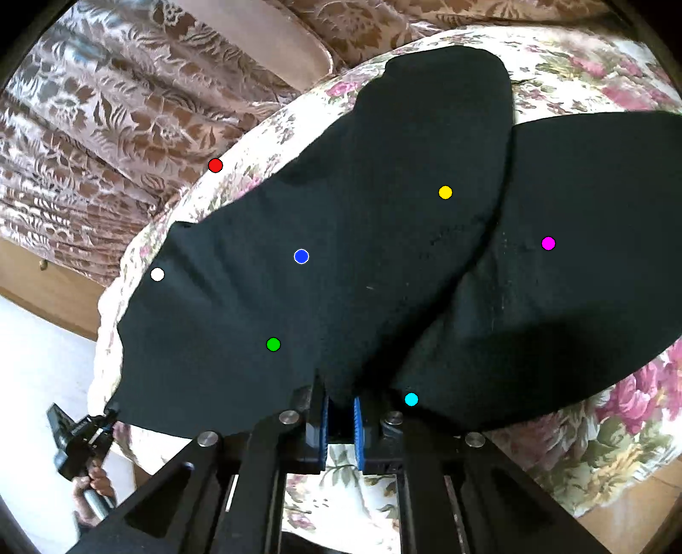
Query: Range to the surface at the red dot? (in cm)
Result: Its depth is about 46 centimetres.
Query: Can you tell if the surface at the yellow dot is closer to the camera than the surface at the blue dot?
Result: Yes.
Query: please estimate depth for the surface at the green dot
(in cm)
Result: Somewhere near 15 centimetres.
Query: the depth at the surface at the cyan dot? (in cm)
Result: That's 10 centimetres.
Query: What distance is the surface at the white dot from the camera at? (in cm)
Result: That's 27 centimetres.
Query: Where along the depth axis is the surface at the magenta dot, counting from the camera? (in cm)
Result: 9 centimetres.
